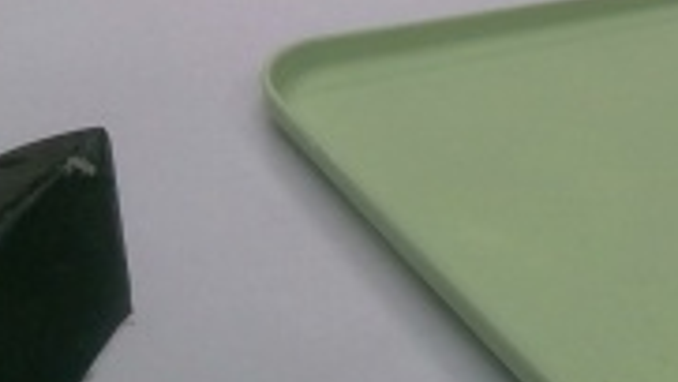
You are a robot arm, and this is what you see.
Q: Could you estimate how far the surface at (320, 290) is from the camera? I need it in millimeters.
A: ~208 millimeters
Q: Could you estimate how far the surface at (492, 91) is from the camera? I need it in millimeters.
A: ~292 millimeters
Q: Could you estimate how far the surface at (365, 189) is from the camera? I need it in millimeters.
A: ~225 millimeters
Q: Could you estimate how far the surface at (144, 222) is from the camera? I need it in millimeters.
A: ~224 millimeters
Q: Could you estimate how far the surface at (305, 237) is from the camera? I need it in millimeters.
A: ~224 millimeters
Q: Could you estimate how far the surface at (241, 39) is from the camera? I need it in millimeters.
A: ~313 millimeters
